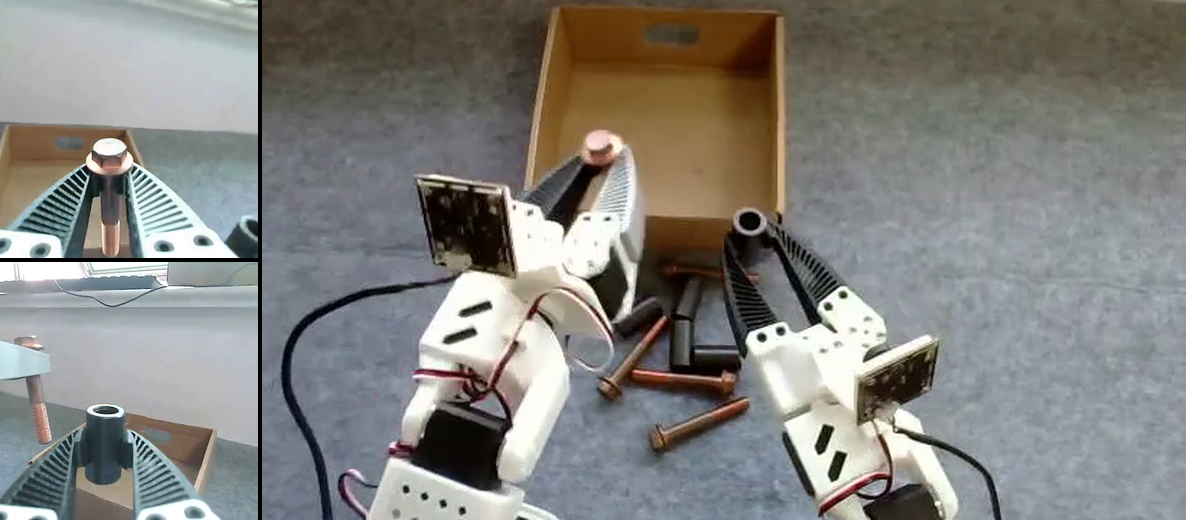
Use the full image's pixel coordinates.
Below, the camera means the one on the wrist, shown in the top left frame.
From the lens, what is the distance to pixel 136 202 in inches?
3.73

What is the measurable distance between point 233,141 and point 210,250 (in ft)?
2.31

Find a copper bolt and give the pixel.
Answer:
[109, 185]

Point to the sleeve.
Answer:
(250, 233)

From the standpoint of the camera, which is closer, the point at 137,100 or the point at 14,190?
the point at 14,190

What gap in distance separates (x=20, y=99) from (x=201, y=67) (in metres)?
0.40

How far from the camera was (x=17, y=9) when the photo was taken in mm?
394

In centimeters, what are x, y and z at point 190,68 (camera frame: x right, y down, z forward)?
(13.7, -13.5, 56.0)

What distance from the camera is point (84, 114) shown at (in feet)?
1.82

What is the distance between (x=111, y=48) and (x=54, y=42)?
0.11 meters

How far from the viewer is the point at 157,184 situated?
0.10 m

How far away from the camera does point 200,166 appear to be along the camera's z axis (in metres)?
0.57

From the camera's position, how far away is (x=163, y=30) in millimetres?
491

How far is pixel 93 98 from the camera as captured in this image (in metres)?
0.54

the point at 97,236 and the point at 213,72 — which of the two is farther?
the point at 213,72

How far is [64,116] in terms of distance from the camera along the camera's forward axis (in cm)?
54.1

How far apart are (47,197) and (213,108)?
60.8cm

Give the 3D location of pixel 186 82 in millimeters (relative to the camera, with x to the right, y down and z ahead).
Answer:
(134, -108, 579)
